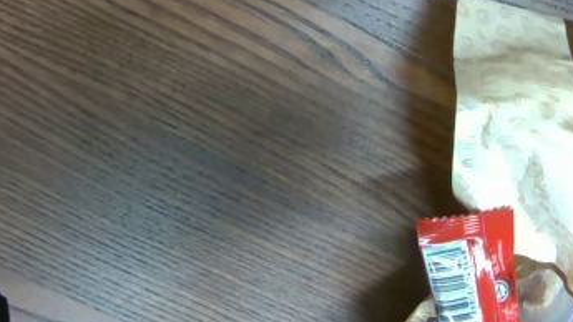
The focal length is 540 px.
[request] Guess how far the point at (469,80) is from the lens.
[reply] 0.189 m
[request] Give me the range from the camera to the point at (333,60).
[reply] 0.214 m
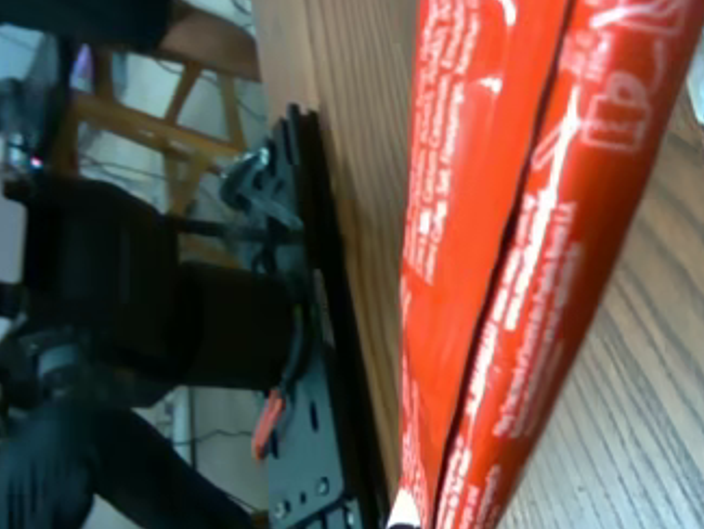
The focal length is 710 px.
[request] Guess how far the point at (222,254) is from the lens.
[reply] 0.403 m
[request] Give me the range from the camera to the point at (100,484).
[reply] 0.996 m
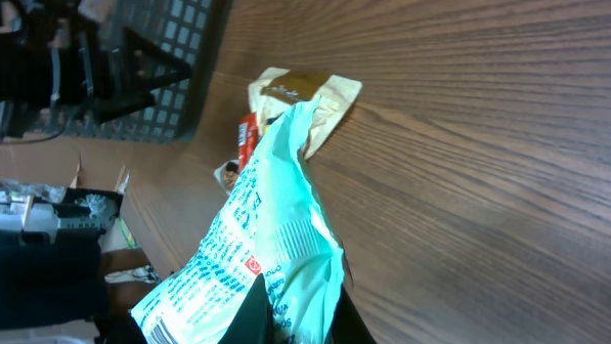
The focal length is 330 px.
[request] Guess how far the point at (487,173) is from the lens.
[reply] 0.267 m
[request] Give me the range from the camera to the point at (311,44).
[reply] 0.435 m
